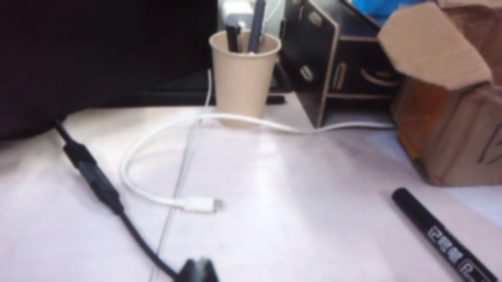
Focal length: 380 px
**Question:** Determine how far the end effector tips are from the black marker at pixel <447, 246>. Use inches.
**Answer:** 10.1 inches

